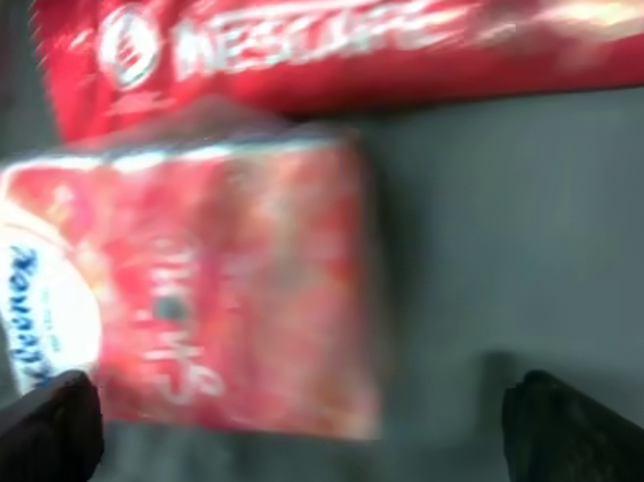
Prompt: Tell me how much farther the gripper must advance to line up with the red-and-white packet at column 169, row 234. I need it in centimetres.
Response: Around 0.8 centimetres forward.

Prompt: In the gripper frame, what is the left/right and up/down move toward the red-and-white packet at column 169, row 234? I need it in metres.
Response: Shift 0.023 metres left and 0.029 metres up.

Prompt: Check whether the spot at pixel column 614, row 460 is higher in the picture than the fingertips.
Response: No.

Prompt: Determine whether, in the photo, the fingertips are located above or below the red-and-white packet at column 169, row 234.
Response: The fingertips appear below the red-and-white packet at column 169, row 234 in the photo.

